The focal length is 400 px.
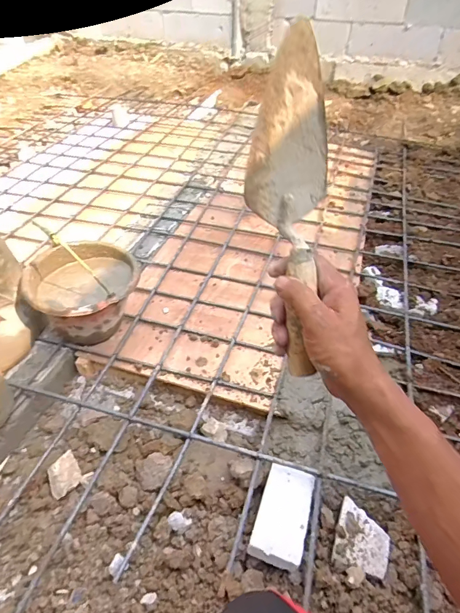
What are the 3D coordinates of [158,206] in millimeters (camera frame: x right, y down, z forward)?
(-286, -399, 1602)

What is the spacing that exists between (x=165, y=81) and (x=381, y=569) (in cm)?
266.5

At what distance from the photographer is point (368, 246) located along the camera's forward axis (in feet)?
4.904

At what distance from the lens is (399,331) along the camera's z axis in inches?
46.33

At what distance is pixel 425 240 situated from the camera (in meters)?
1.474

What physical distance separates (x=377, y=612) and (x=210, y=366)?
0.604 meters

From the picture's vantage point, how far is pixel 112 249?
109.6cm

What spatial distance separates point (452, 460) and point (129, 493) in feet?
2.337

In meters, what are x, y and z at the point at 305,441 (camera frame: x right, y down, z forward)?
(0.174, 0.310, 0.917)

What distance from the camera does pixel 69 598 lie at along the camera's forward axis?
70.3cm

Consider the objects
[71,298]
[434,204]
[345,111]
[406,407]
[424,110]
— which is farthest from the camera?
[345,111]

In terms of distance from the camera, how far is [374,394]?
1.062 feet

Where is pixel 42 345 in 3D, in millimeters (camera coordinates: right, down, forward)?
(-502, 104, 1072)

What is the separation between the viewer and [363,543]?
30.21 inches

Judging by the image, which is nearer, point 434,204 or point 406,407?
point 406,407

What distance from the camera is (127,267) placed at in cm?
107.1

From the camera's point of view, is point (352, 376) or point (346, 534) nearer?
point (352, 376)

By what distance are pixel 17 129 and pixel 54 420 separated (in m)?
1.801

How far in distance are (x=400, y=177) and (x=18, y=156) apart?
5.751 ft

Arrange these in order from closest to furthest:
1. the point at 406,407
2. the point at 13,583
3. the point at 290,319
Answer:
1. the point at 406,407
2. the point at 290,319
3. the point at 13,583

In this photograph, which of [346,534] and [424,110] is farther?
[424,110]

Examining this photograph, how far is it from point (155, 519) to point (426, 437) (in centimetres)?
68.3

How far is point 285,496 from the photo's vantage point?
0.820m
